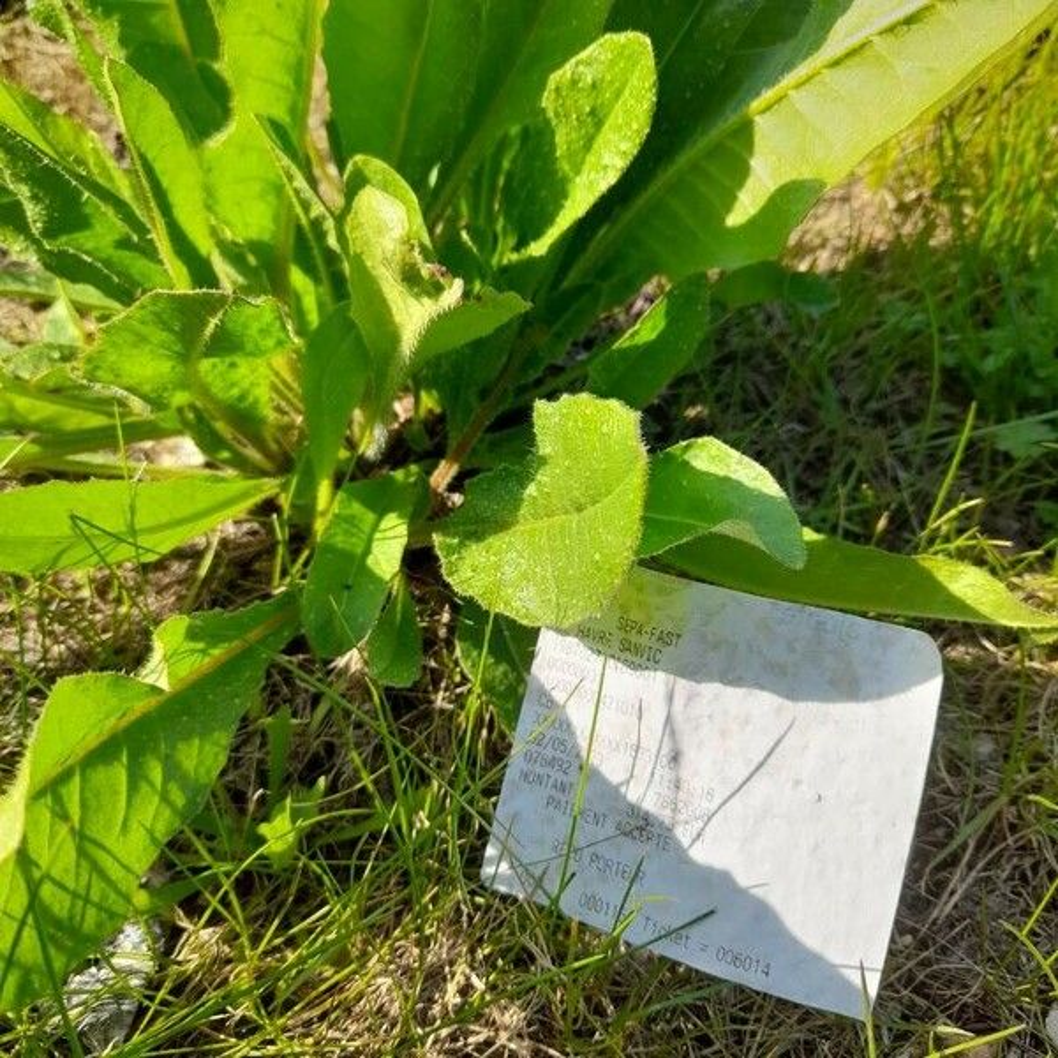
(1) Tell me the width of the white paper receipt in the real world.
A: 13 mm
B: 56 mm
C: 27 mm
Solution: B
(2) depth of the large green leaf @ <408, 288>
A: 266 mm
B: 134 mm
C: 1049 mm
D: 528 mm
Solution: A
